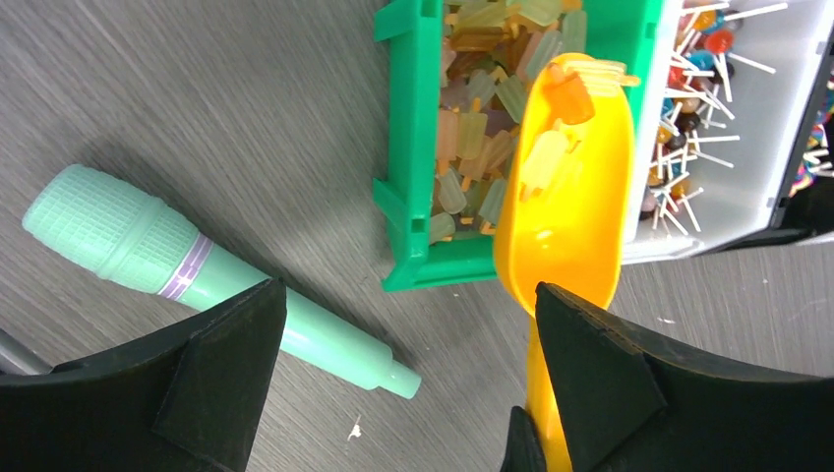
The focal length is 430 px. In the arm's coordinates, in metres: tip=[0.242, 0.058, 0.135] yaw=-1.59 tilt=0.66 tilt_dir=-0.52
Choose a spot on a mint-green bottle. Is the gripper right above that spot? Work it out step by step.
Mint-green bottle: pixel (102, 223)
Where the gripper would land: (342, 211)
Error right in the picture: about -0.112 m
Error up in the picture: about 0.014 m (measured parallel to the ground, though from here the point appears below the landing spot)
Picture right, in the arm's axes = (cos(yaw), sin(yaw)) = (cos(-1.59), sin(-1.59)) = (-0.019, -1.000)
Picture up, in the arm's axes = (-sin(yaw), cos(yaw)) = (1.000, -0.019)
Move = error right * picture right + error up * picture up = -0.112 * (-0.019, -1.000) + 0.014 * (1.000, -0.019) = (0.016, 0.112) m
Goal = tip + move = (0.242, 0.058) + (0.016, 0.112) = (0.258, 0.170) m
Distance to move = sqrt(0.016^2 + 0.112^2) = 0.113 m
Lined up (within 0.02 m)? 0.113 >= 0.02, so no
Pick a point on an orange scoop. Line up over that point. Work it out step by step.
Orange scoop: pixel (563, 218)
Where the gripper would land: (342, 211)
Error right in the picture: about 0.092 m
Error up in the picture: about 0.009 m
Picture right, in the arm's axes = (cos(yaw), sin(yaw)) = (cos(-1.59), sin(-1.59)) = (-0.019, -1.000)
Picture up, in the arm's axes = (-sin(yaw), cos(yaw)) = (1.000, -0.019)
Move = error right * picture right + error up * picture up = 0.092 * (-0.019, -1.000) + 0.009 * (1.000, -0.019) = (0.007, -0.092) m
Goal = tip + move = (0.242, 0.058) + (0.007, -0.092) = (0.249, -0.034) m
Distance to move = sqrt(0.007^2 + (-0.092)^2) = 0.092 m
Lined up already (within 0.02 m)? 0.092 >= 0.02, so no
